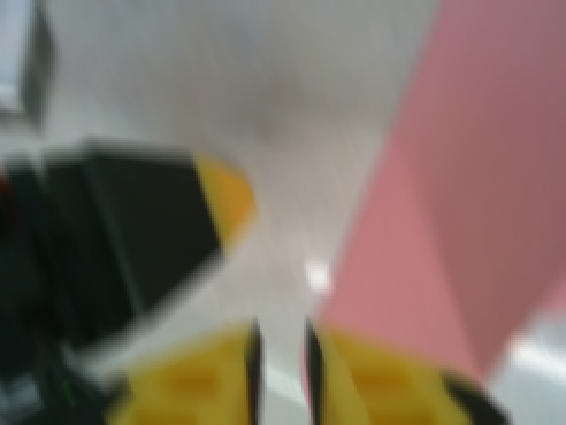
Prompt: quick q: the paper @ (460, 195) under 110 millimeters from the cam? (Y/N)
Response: N

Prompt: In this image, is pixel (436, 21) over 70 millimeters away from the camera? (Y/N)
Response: Y

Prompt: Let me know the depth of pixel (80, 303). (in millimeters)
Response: 114

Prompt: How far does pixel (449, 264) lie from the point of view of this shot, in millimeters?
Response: 161

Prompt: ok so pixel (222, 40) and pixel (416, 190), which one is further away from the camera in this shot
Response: pixel (222, 40)

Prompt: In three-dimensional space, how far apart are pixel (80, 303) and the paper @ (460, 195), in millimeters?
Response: 155

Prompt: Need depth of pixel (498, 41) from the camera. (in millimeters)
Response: 135

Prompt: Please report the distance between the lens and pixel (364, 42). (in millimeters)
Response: 161

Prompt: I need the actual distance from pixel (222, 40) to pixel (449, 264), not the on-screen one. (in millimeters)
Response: 172

